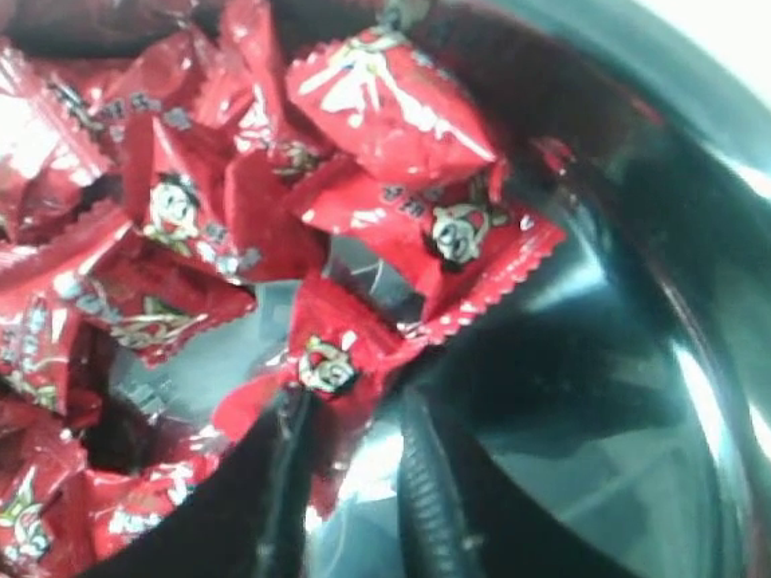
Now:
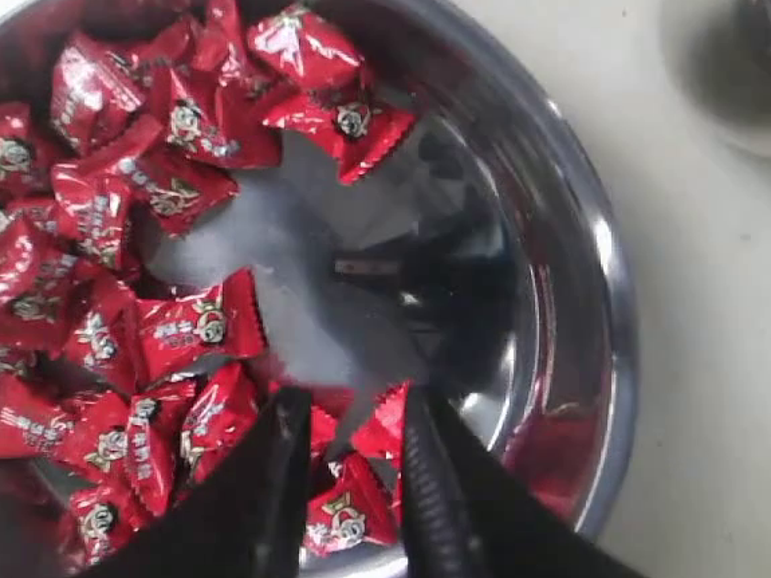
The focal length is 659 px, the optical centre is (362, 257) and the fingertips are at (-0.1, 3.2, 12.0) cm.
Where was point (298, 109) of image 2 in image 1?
[364, 205]
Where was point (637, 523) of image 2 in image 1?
out of view
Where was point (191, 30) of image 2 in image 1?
[194, 50]
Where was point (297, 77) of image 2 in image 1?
[370, 159]
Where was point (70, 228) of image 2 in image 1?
out of view
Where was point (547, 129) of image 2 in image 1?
out of view
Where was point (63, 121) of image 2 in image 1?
out of view
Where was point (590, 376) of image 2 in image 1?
out of view
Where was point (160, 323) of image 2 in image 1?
[119, 509]
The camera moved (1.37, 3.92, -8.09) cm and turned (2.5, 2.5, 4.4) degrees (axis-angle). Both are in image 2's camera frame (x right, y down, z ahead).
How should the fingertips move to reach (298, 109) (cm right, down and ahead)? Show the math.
In image 1: (364, 205)
Lens distortion: small
With the camera's turn undone = (364, 205) rotated by (-2.5, -2.5, -4.4) degrees = (332, 235)
Parallax in y = 235 - 109 = 126 px
Pixels from centre = 235 - 257 = -22 px
Depth = (focal length * move down - pixels from centre * move ahead) / parallax = (659 * 3.92 - (-22) * (-8.09)) / 126 = (2583.28 - 177.98) / 126 = 2405.3 / 126 = 19.1 cm
Right of the camera = (x - centre x) * depth / focal length = (298 - 362) * 19.1 / 659 = -1.9 cm
Down from the camera = (y - centre y) * depth / focal length = (109 - 257) * 19.1 / 659 = -4.3 cm
Offset = (right, down, depth) - fingertips = (-1.9, -4.3, 19.1) - (-0.1, 3.2, 12.0) = (-1.8, -7.5, 7.1) cm
Is that point where the fingertips would close? no
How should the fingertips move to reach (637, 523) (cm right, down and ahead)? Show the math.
In image 1: out of view, so can't triangulate
Depth by eye ≈ 21.0 cm
Right of the camera = (x - centre x) * depth / focal length = (637 - 362) * 21.0 / 659 = 8.8 cm
Down from the camera = (y - centre y) * depth / focal length = (523 - 257) * 21.0 / 659 = 8.5 cm
Offset = (right, down, depth) - fingertips = (8.8, 8.5, 21.0) - (-0.1, 3.2, 12.0) = (8.9, 5.3, 9.0) cm
Is that point where the fingertips would close? no
